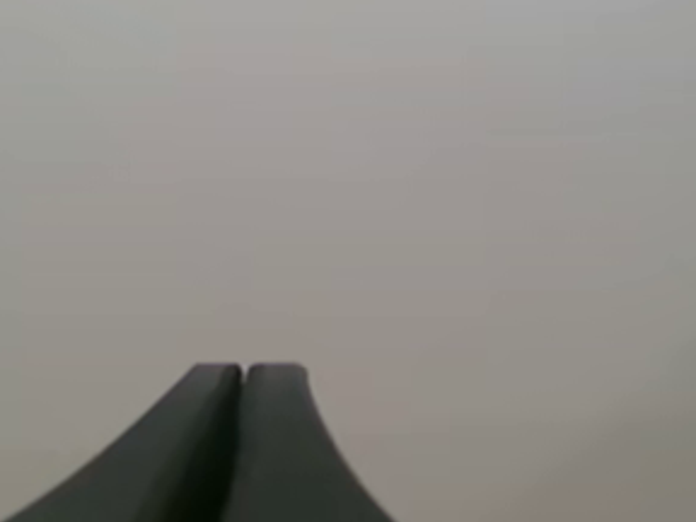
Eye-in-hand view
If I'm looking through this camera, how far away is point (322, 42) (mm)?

475 millimetres

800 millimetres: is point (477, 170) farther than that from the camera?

no

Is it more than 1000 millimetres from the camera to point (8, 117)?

no

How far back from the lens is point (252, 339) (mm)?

500 millimetres

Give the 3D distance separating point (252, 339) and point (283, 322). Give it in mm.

19 millimetres

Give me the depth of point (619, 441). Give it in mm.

508 millimetres

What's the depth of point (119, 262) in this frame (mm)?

493 millimetres

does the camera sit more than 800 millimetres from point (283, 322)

no

